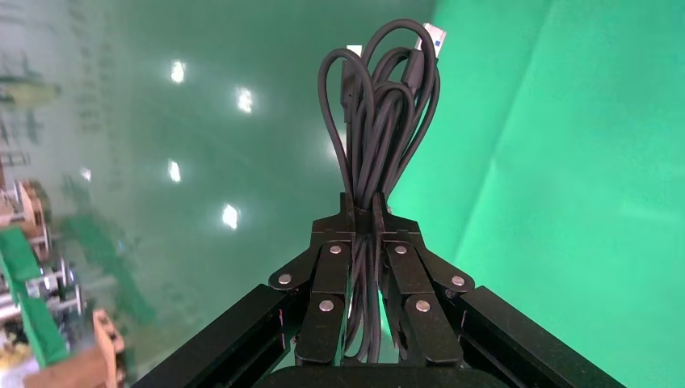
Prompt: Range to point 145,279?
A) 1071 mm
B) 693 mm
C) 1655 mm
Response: A)

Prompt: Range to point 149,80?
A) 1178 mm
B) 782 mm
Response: B)

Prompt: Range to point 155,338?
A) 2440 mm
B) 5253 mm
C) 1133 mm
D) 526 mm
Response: C)

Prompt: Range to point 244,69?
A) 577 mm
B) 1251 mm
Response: A)

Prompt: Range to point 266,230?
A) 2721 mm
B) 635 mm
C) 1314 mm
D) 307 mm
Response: B)

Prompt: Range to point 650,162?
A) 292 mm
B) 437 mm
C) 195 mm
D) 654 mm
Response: A)

